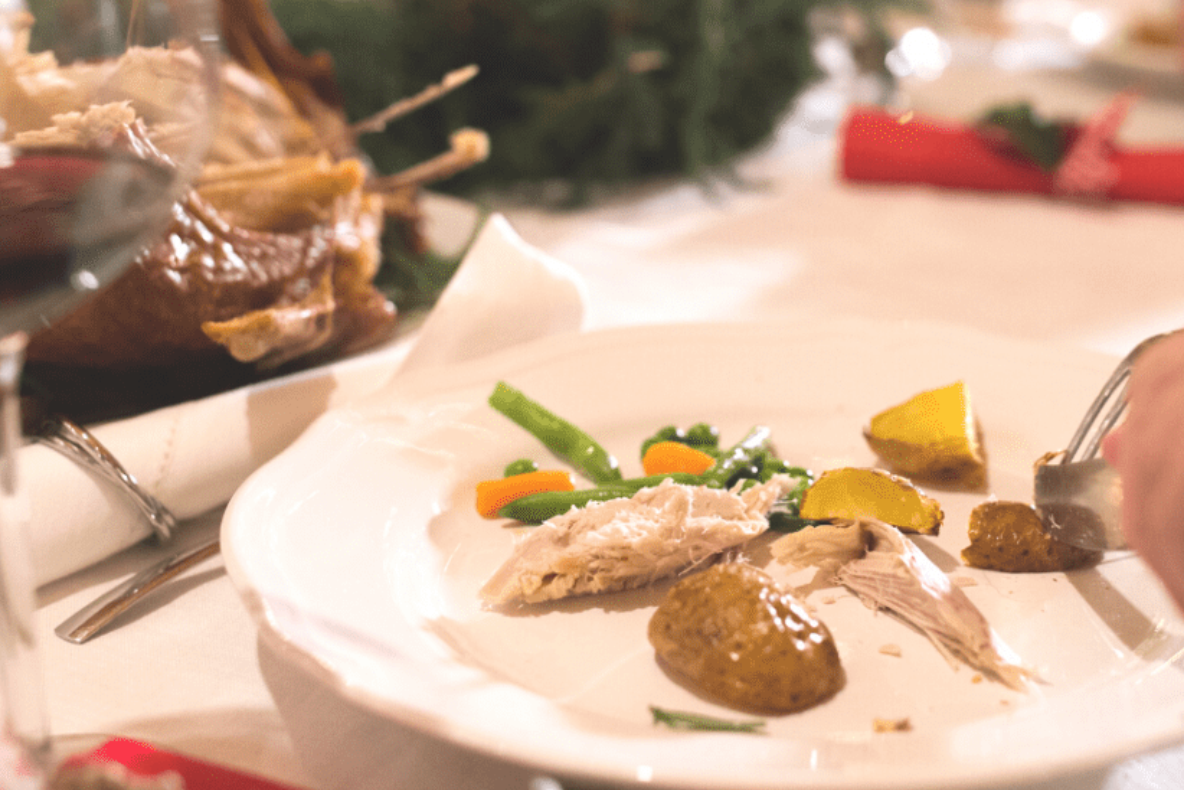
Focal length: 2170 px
Operator: The white ceramic plate near (595, 676) and the red napkin near (1010, 170): which is further from the camera?
A) the white ceramic plate
B) the red napkin
Robot: B
Operator: How far off is the evergreen sprig near (581, 45) from whoever took this picture?
A) 0.924 m
B) 0.540 m
C) 1.580 m
Robot: A
